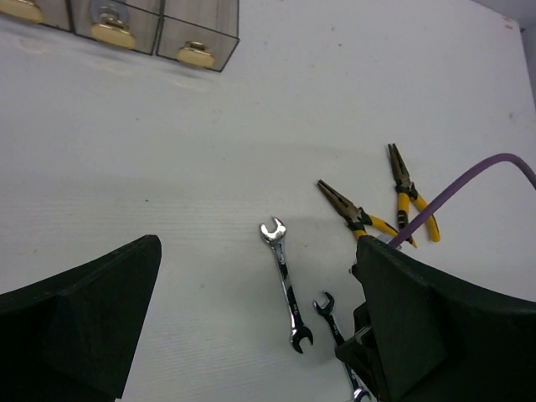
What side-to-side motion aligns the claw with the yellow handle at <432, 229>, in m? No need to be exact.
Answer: Roughly 0.25 m right.
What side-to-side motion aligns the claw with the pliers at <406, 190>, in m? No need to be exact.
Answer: Roughly 0.21 m right.
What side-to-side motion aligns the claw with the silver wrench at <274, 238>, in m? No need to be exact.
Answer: Roughly 0.01 m right.
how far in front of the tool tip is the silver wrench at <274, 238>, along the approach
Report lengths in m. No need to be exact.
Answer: Around 0.13 m forward.
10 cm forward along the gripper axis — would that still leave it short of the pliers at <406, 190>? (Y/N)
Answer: Y
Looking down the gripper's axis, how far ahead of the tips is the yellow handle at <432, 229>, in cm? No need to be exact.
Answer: 20 cm along the approach axis.
